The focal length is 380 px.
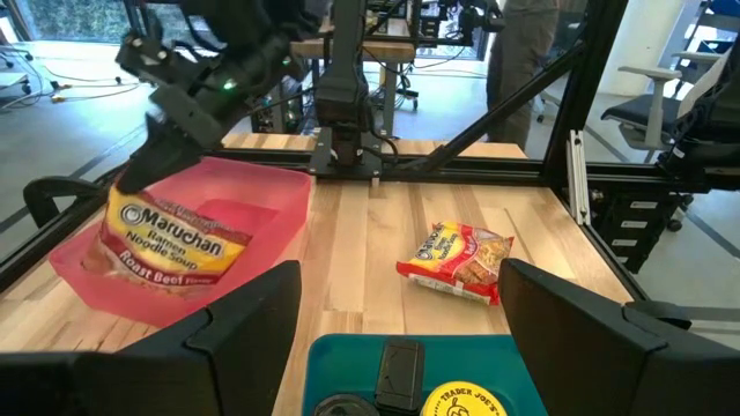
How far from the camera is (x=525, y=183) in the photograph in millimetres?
654

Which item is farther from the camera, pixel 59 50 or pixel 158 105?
pixel 59 50

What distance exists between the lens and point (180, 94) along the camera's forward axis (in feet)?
0.904

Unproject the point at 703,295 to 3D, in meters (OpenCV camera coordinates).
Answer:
(1.433, 0.363, 1.604)

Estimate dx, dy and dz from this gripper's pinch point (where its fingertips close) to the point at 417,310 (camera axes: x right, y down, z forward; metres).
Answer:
(0.040, 0.090, 0.306)

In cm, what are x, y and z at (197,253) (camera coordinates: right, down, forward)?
(-16.6, 4.0, 35.3)

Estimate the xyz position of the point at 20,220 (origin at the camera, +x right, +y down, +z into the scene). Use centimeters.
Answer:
(-181.7, 4.5, 191.2)

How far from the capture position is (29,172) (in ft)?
7.575

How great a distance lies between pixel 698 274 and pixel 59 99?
479.7 cm

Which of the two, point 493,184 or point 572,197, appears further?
point 493,184

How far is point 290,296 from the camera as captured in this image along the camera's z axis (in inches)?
3.70

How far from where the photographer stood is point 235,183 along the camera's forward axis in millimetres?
543

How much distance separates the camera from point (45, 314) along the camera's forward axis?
39.1cm

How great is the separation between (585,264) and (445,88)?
3665 mm

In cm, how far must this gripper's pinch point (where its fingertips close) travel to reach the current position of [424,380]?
25.0

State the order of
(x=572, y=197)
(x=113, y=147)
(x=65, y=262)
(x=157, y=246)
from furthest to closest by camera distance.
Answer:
(x=113, y=147), (x=572, y=197), (x=65, y=262), (x=157, y=246)

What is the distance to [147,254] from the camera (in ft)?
1.129

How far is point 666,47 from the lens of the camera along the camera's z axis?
349.5 centimetres

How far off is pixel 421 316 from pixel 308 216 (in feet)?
0.780

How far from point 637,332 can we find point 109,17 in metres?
5.366

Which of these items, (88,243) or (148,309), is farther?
(88,243)

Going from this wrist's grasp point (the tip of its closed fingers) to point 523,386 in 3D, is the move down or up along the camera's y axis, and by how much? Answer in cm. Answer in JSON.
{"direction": "down", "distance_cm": 13.2}

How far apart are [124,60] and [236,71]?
0.087 m

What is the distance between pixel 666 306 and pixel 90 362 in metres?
0.535

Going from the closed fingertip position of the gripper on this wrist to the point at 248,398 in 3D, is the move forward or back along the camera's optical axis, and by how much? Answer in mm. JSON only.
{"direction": "back", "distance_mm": 39}

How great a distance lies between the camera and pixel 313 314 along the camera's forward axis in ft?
1.330

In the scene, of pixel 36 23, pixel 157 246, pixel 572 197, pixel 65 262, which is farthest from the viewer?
pixel 36 23
